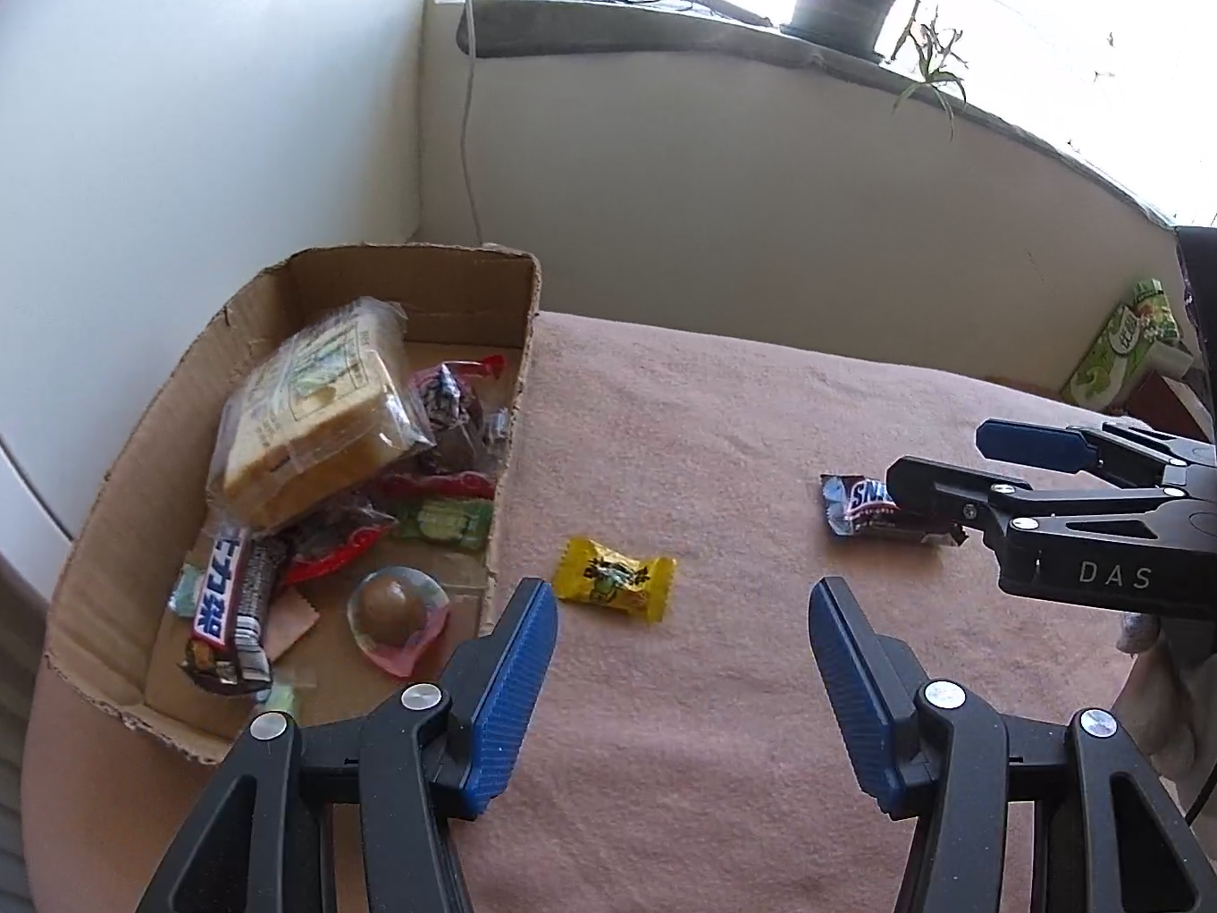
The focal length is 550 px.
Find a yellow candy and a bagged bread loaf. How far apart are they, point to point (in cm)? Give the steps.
Yellow candy: pixel (616, 575), depth ≈ 21.8 cm
Bagged bread loaf: pixel (320, 417), depth ≈ 16.5 cm
Gap across the image ≈ 12.0 cm
Depth gap = 21.8 - 16.5 = 5.3 cm
Distance = √(gap across the image² + depth gap²) = √(12.0² + 5.3²) = 13.1 cm
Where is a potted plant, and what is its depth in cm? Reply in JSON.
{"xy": [843, 1], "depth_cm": 49.7}
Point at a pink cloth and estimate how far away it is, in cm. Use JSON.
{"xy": [740, 426], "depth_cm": 30.5}
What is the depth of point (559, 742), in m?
0.171
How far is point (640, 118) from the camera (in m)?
0.579
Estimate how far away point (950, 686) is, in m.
0.076
